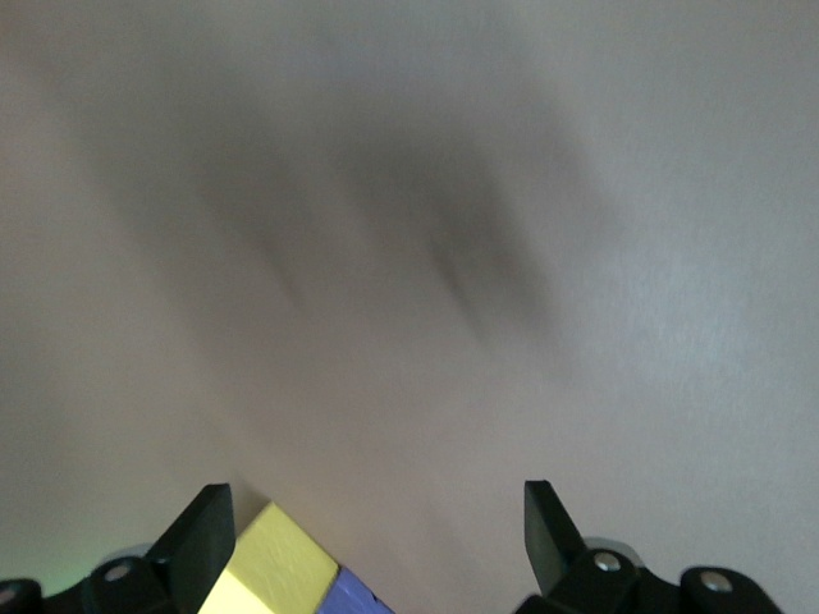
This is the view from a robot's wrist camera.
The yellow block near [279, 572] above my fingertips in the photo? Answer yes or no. no
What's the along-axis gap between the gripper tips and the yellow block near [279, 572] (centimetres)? 11.5
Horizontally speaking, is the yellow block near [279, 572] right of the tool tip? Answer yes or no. no
